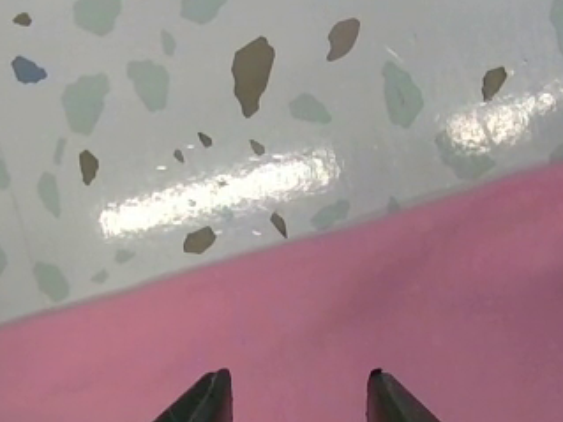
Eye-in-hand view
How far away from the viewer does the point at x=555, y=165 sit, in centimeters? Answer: 20.2 cm.
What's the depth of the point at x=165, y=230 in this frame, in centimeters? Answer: 25.4 cm.
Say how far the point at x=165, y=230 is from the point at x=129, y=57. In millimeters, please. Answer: 61 mm.
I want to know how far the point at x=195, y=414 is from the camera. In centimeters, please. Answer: 11.3 cm.
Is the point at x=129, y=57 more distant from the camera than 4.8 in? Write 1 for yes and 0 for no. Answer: 1
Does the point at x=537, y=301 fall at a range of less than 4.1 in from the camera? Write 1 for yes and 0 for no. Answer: 0
